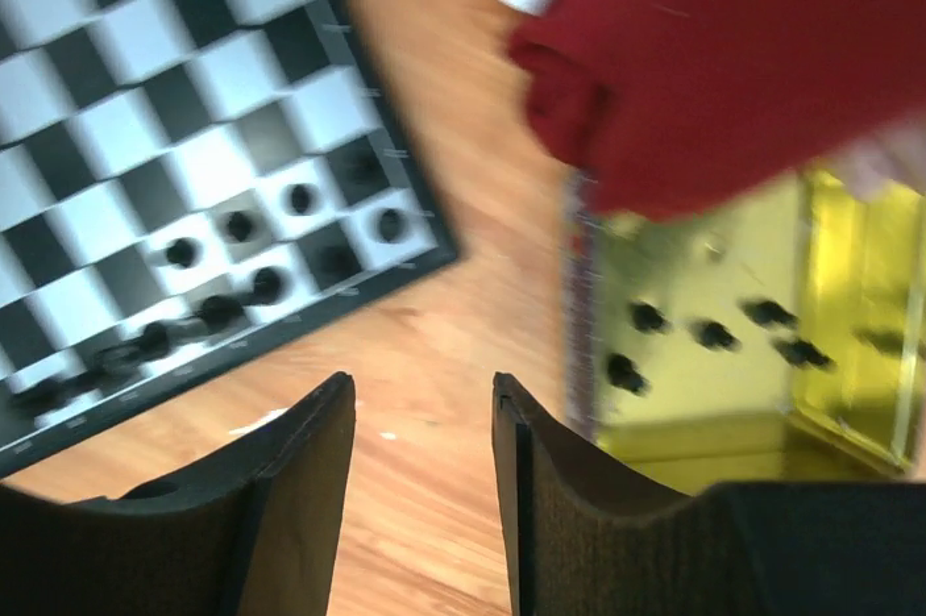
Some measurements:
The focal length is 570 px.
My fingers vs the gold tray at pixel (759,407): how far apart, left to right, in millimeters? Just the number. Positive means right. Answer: 190
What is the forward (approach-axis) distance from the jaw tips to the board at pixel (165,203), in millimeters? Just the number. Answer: 136
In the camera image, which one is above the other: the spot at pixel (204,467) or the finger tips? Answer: the finger tips
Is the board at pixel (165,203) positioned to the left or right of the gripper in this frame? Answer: left
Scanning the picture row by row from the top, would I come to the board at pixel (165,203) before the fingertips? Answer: yes
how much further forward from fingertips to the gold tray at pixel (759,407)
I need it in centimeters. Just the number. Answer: 9.1
